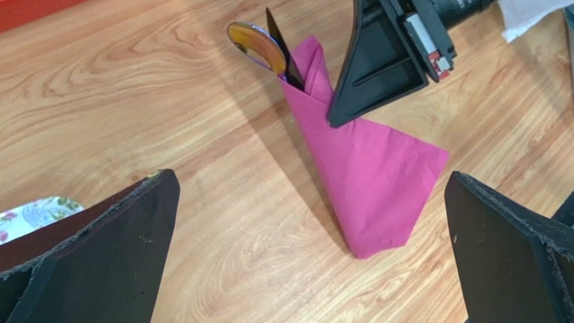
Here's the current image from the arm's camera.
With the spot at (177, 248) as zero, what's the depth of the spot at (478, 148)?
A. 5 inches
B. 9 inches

A

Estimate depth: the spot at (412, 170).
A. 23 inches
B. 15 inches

B

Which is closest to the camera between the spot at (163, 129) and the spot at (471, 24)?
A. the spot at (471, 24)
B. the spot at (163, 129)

B

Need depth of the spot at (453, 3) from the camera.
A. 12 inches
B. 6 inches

A

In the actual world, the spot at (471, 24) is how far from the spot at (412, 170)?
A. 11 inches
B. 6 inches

A

